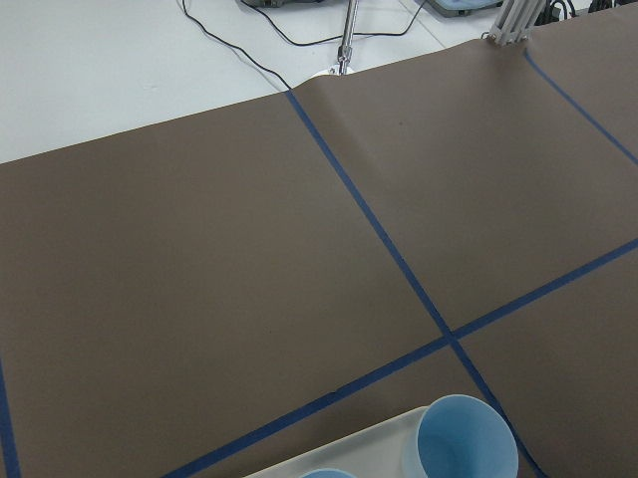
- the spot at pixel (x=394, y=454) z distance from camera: 41 cm
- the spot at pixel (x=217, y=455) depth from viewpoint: 40 cm
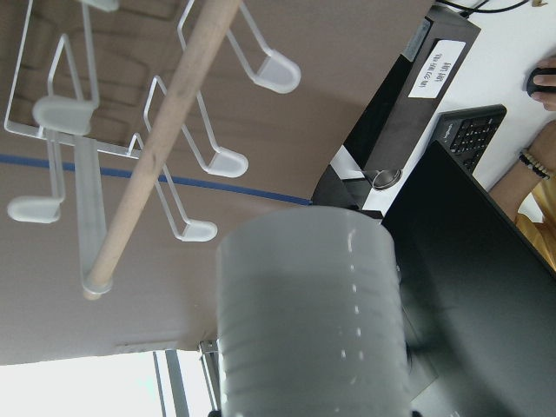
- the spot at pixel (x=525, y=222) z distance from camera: 95 cm
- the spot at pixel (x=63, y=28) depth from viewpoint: 31 cm
